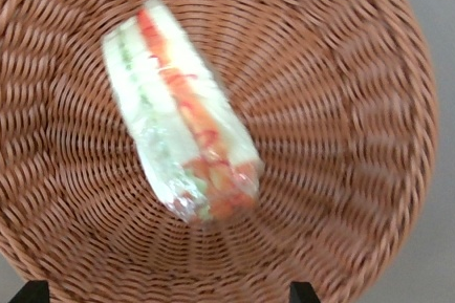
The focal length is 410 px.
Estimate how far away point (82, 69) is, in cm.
28.2
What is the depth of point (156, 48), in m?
0.232
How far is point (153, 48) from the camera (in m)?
0.232
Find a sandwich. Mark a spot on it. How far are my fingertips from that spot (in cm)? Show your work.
Where the fingertips would meet: pixel (173, 287), depth ≈ 16.3 cm
Sandwich: pixel (179, 126), depth ≈ 22.0 cm
Ahead = object depth − fingertip depth = 22.0 − 16.3 = 5.7 cm
Right of the fingertips ≈ 0.0 cm
Down from the fingertips ≈ -6.9 cm
Straight-line distance = √(ahead² + right² + down²) = √(5.7² + 0.0² + (-6.9)²) = 8.9 cm
